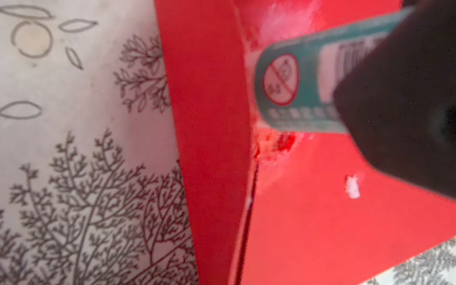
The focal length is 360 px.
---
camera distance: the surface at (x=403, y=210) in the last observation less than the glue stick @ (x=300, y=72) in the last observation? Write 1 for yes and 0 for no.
0
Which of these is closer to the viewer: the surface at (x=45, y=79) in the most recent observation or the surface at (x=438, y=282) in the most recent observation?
the surface at (x=45, y=79) in the most recent observation
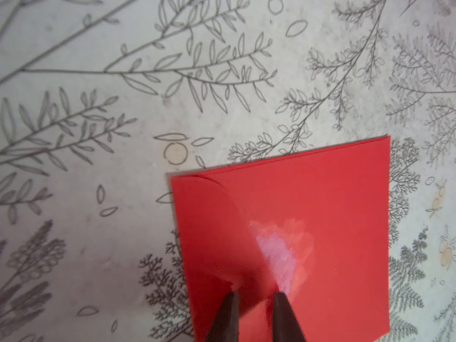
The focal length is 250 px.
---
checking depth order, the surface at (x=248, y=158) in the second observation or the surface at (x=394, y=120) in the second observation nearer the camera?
the surface at (x=248, y=158) in the second observation
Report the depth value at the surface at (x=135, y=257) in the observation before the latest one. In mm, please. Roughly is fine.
about 88 mm
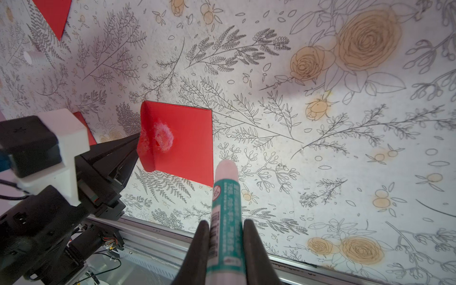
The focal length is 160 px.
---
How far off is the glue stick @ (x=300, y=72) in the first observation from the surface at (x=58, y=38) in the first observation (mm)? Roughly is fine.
about 50 mm
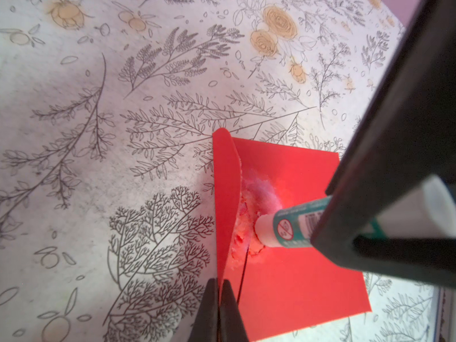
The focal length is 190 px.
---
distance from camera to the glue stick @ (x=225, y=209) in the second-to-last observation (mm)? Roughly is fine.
about 84 mm
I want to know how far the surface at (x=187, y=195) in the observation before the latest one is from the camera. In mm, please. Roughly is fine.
about 252 mm
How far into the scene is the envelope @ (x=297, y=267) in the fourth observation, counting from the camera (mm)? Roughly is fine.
about 117 mm
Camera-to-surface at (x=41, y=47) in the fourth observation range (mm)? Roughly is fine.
about 103 mm
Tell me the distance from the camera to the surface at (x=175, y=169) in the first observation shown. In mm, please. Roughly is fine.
about 90 mm
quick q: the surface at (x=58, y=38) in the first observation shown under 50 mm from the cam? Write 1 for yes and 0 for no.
0
